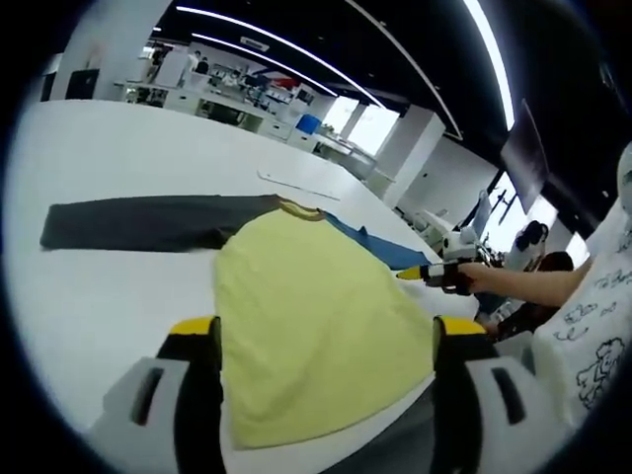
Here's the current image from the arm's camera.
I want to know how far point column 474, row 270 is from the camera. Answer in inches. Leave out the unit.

14.2

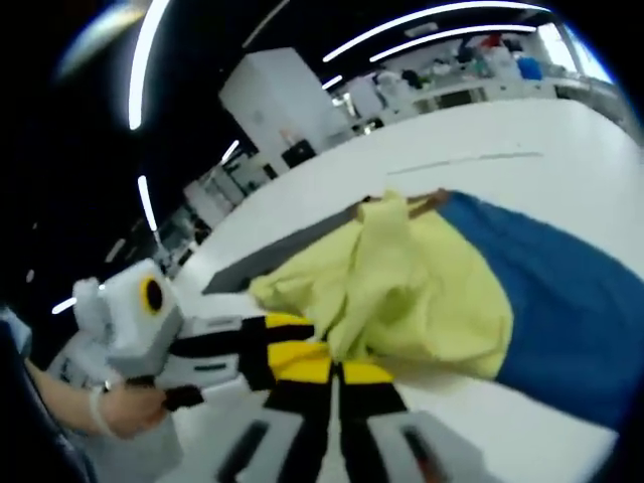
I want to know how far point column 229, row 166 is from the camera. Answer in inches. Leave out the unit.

206.0

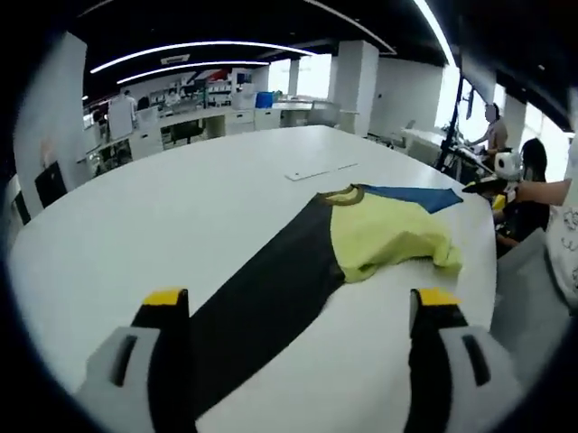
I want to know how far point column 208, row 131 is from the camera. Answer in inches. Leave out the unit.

100.9

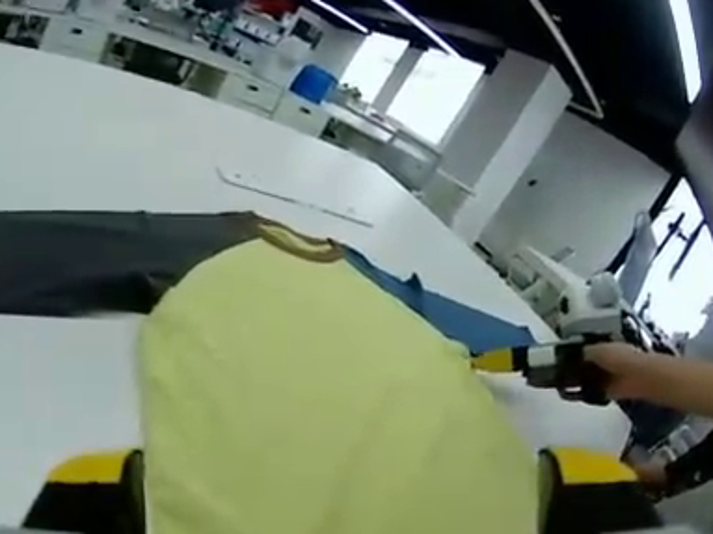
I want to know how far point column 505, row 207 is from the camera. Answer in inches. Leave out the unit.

208.1

